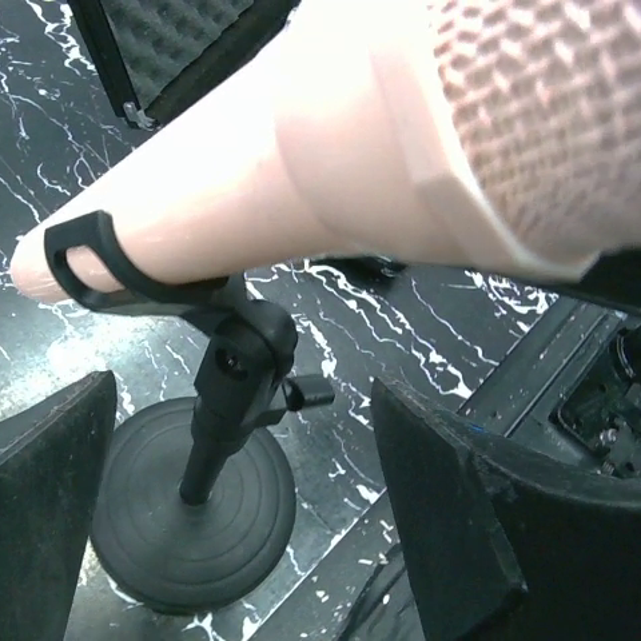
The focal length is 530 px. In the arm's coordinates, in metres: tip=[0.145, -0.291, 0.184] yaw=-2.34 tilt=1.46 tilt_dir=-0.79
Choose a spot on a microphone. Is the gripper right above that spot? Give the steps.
Microphone: at (504, 136)
Where the gripper would land: (230, 421)
Error right in the picture ~ 0.019 m
Error up in the picture ~ -0.010 m (measured parallel to the ground, though from here the point appears above the landing spot)
Picture right, in the arm's axes = (cos(yaw), sin(yaw)) = (cos(-2.34), sin(-2.34)) = (-0.696, -0.718)
Picture up, in the arm's axes = (-sin(yaw), cos(yaw)) = (0.718, -0.696)
Move = error right * picture right + error up * picture up = 0.019 * (-0.696, -0.718) + (-0.010) * (0.718, -0.696) = (-0.020, -0.007) m
Target = tip + move = (0.145, -0.291) + (-0.020, -0.007) = (0.125, -0.298) m
Distance to move = sqrt((-0.020)**2 + (-0.007)**2) = 0.021 m
Lined up (within 0.02 m)? 0.021 >= 0.02, so no
